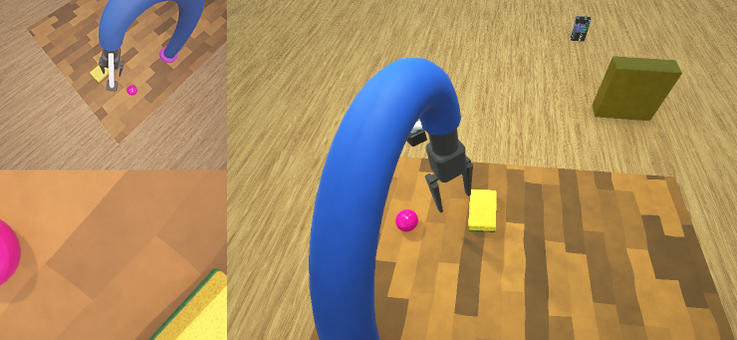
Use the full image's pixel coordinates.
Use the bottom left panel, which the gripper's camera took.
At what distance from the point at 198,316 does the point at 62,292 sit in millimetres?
100

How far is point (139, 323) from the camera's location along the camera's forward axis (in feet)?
0.721

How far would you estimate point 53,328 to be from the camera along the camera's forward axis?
0.721 feet

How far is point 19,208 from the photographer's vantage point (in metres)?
0.194

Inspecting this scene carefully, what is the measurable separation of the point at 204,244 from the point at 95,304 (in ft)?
0.308

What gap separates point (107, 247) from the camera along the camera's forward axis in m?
0.203

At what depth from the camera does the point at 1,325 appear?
21.8 centimetres

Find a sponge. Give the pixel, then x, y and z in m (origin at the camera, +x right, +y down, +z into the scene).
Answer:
[218, 324], at (0.070, 0.047, 0.186)

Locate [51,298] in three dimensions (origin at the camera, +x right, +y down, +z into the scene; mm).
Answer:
(-48, 34, 213)

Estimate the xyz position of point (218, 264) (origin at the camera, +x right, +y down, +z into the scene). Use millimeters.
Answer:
(79, 7, 208)

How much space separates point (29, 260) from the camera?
205 mm

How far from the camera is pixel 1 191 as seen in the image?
0.626ft

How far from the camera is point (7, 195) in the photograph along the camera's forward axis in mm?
192
